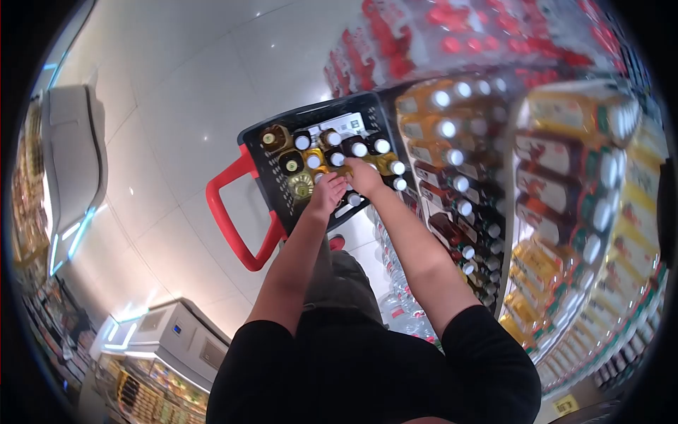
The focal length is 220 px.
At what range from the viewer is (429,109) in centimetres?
49.7

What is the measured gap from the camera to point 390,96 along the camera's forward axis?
83.9cm

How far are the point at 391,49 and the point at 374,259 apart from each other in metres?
1.301

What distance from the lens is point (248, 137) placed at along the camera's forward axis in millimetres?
529

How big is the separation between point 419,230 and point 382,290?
141.0cm

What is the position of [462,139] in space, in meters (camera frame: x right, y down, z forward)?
(0.336, -0.215, 0.529)

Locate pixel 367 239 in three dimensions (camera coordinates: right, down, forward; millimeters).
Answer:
(154, 160, 1408)

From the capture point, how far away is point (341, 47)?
0.618 metres

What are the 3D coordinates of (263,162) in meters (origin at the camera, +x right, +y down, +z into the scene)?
(-0.242, -0.157, 0.608)

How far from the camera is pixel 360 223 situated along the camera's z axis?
1340mm

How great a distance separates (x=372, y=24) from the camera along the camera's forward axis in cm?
37.4

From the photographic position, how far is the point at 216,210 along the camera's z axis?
351 mm

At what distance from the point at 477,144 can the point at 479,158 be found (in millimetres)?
41

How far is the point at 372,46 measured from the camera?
445mm

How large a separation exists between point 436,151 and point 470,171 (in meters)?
0.138

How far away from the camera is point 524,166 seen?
0.294 m
